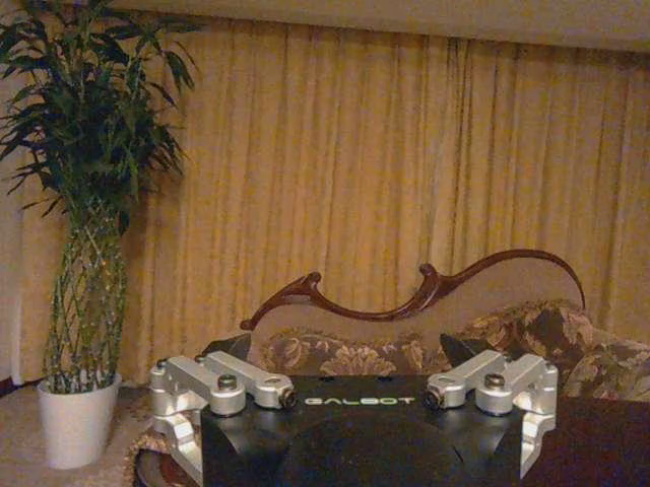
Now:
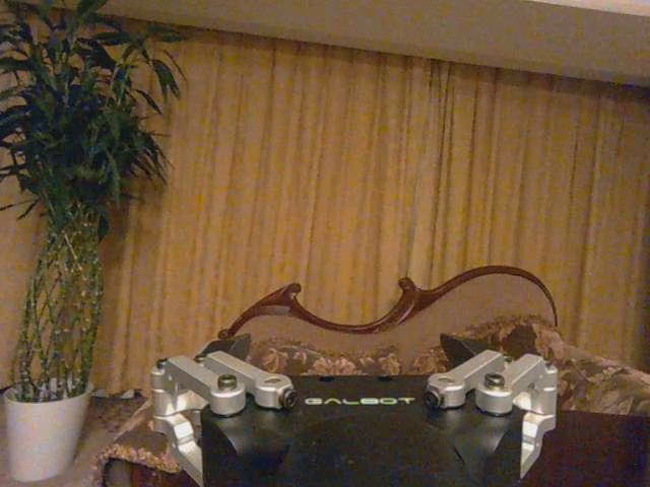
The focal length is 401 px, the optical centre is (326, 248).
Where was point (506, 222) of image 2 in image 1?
[529, 204]
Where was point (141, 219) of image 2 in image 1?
[161, 212]
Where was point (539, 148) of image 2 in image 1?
[564, 126]
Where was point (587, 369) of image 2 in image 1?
[619, 354]
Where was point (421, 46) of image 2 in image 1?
[438, 24]
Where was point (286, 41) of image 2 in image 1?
[298, 26]
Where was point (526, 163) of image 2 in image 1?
[550, 142]
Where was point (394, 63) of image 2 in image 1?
[409, 43]
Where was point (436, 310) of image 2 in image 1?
[458, 296]
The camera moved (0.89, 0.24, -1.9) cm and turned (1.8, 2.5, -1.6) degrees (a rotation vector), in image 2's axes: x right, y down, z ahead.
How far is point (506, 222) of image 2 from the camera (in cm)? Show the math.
In image 1: (529, 204)
Lens distortion: small
Corrected for the turn = (529, 204) rotated by (-1.8, -2.5, 1.6) degrees = (508, 223)
Parallax in x = 508 - 506 = 2 px, too small to triangulate
Depth ~ 260.0 cm
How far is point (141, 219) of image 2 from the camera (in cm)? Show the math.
In image 1: (161, 212)
Lens distortion: small
Corrected for the turn = (161, 212) rotated by (-1.8, -2.5, 1.6) degrees = (142, 219)
Parallax in x = 142 - 141 = 1 px, too small to triangulate
Depth ~ 241.7 cm
